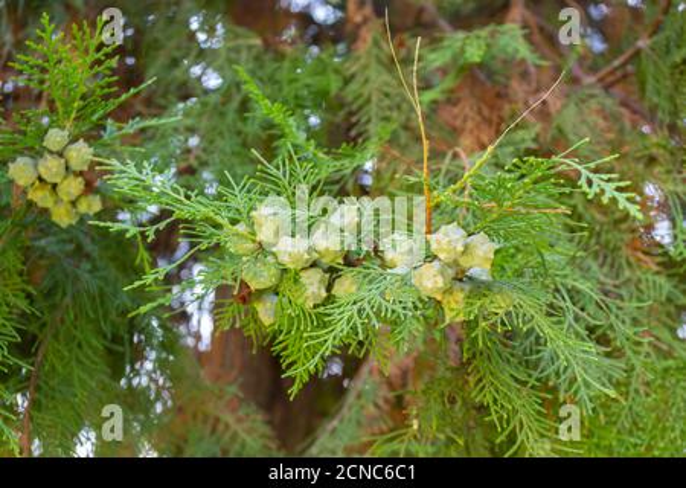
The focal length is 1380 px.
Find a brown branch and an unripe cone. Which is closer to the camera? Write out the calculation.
Brown branch: at (32, 391), depth ≈ 89.0 cm
Unripe cone: at (432, 278), depth ≈ 69.2 cm
Compare the depths: 69.2 < 89.0
Answer: unripe cone
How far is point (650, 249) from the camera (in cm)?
100.4
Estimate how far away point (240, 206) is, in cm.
71.7
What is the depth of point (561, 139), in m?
1.10
